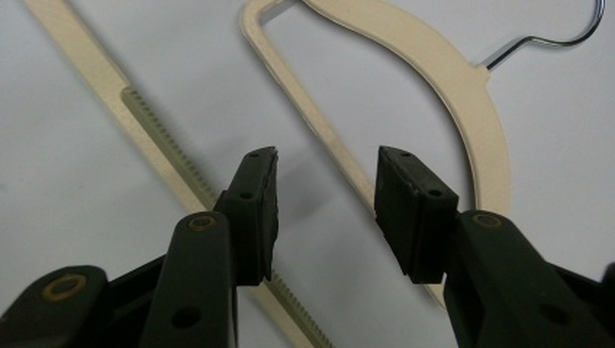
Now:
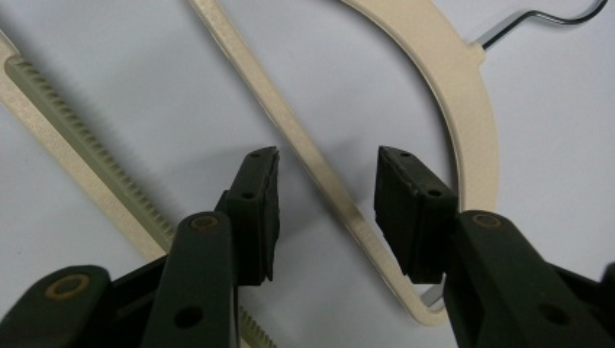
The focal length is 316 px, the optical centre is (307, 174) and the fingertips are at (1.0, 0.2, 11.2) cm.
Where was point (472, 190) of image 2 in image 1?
[487, 192]
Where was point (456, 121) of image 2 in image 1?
[467, 129]
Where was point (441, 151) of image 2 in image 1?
[457, 157]
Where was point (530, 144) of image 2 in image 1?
[538, 150]
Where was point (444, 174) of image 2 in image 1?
[461, 178]
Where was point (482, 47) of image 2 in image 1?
[486, 67]
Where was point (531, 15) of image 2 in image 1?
[528, 40]
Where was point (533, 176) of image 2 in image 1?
[544, 179]
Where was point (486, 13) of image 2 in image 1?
[489, 41]
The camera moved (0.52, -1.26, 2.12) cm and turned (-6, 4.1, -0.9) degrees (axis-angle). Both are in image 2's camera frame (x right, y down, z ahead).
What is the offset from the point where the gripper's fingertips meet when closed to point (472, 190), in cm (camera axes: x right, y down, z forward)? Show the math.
Same point in image 1: (487, 192)
Lens distortion: small
Without the rotation = (487, 192) rotated by (6, -4.1, 0.9) degrees = (458, 161)
Shift in y = 161 - 190 = -29 px
Pixels from centre = 161 - 174 = -13 px
Depth = (focal length · move down - pixels from centre · move ahead) / shift = (316 · (-1.26) - (-13) · 2.12) / (-29) = (-398.16 - (-27.56)) / (-29) = -370.6 / (-29) = 12.8 cm
Right of the camera = (x - centre x) · depth / focal length = (472 - 307) · 12.8 / 316 = 6.7 cm
Down from the camera = (y - centre y) · depth / focal length = (190 - 174) · 12.8 / 316 = 0.6 cm
From the fingertips = (right, down, depth) - fingertips = (6.7, 0.6, 12.8) - (1.0, 0.2, 11.2) = (5.7, 0.4, 1.6) cm
Is that point where the fingertips would close? no
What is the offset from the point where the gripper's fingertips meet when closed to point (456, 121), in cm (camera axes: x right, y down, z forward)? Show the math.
Same point in image 1: (467, 129)
Lens distortion: small
Without the rotation = (467, 129) rotated by (6, -4.1, 0.9) degrees = (443, 99)
Shift in y = 99 - 121 = -22 px
Pixels from centre = 99 - 174 = -75 px
Depth = (focal length · move down - pixels from centre · move ahead) / shift = (316 · (-1.26) - (-75) · 2.12) / (-22) = (-398.16 - (-159)) / (-22) = -239.16 / (-22) = 10.9 cm
Right of the camera = (x - centre x) · depth / focal length = (456 - 307) · 10.9 / 316 = 5.1 cm
Down from the camera = (y - centre y) · depth / focal length = (121 - 174) · 10.9 / 316 = -1.8 cm
From the fingertips = (right, down, depth) - fingertips = (5.1, -1.8, 10.9) - (1.0, 0.2, 11.2) = (4.1, -2.0, -0.3) cm
Is that point where the fingertips would close? no
